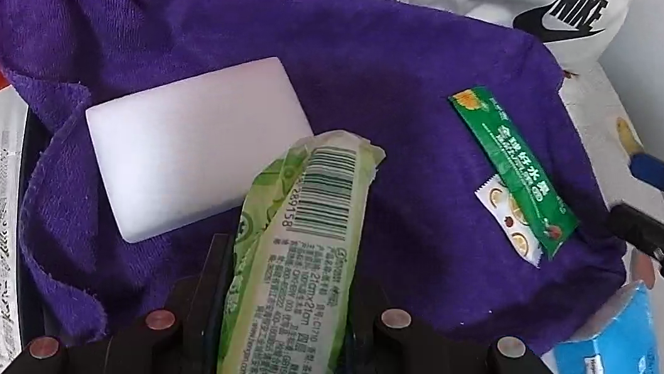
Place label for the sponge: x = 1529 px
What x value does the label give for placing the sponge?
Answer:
1529 px
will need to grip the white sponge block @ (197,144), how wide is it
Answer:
Around 0.051 m.
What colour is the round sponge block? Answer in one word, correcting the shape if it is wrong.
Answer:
Rectangular
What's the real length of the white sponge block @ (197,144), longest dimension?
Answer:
Around 0.079 m.
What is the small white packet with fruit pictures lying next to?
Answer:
It is next to a dark green packet on the cloth.
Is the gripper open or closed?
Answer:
Closed around a pack
